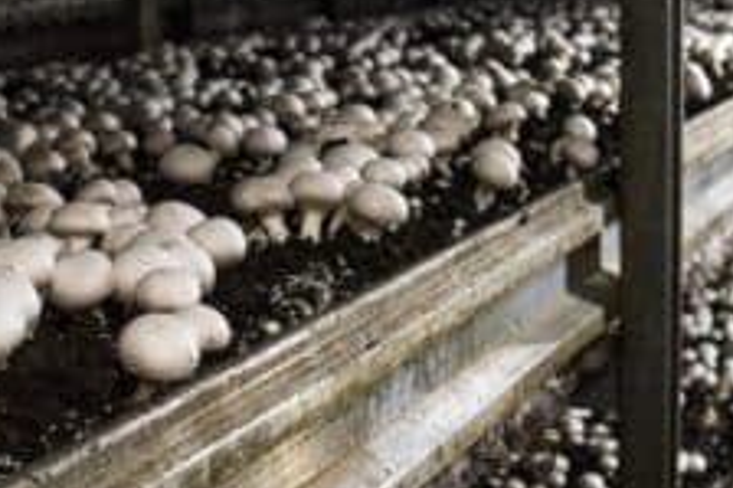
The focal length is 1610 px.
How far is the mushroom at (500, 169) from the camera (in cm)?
199.8
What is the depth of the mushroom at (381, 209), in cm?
174.7
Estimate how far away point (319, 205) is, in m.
1.770
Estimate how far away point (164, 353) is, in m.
1.248
